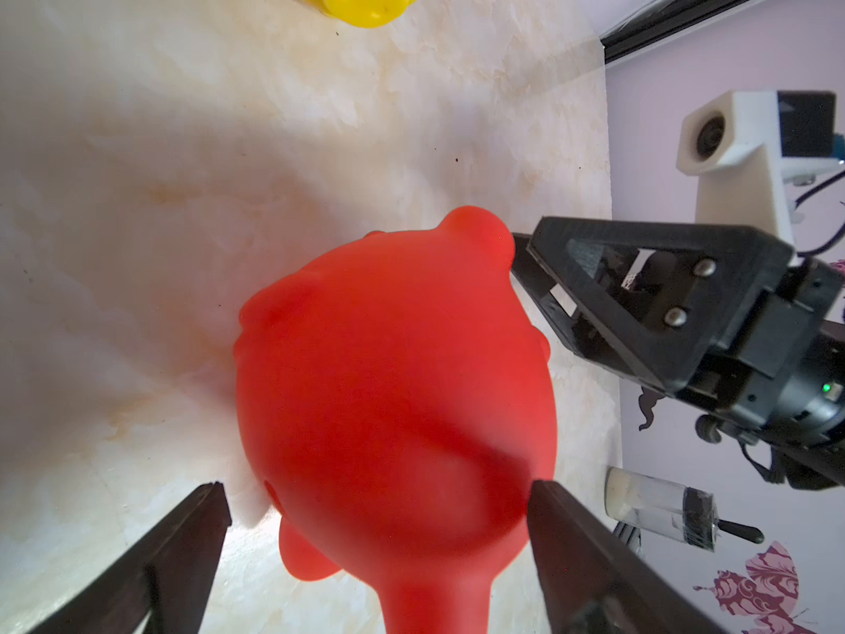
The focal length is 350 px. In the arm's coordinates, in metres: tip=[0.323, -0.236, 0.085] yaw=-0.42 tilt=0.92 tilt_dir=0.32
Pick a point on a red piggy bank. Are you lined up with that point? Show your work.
Red piggy bank: at (395, 388)
Spot straight below the gripper: (373, 504)
Error right in the image ≈ -0.001 m
Error up in the image ≈ 0.029 m
Image right, in the arm's axes = (cos(yaw), sin(yaw)) = (cos(-0.42), sin(-0.42)) = (0.913, -0.408)
Image up, in the arm's axes = (-sin(yaw), cos(yaw)) = (0.408, 0.913)
Move = error right × image right + error up × image up = -0.001 × (0.913, -0.408) + 0.029 × (0.408, 0.913) = (0.011, 0.027) m
New position = tip + move = (0.323, -0.236) + (0.011, 0.027) = (0.334, -0.209) m
Distance to move = √(0.011² + 0.027²) = 0.029 m
Lined up (within 0.02 m)? 0.029 ≥ 0.02, so no
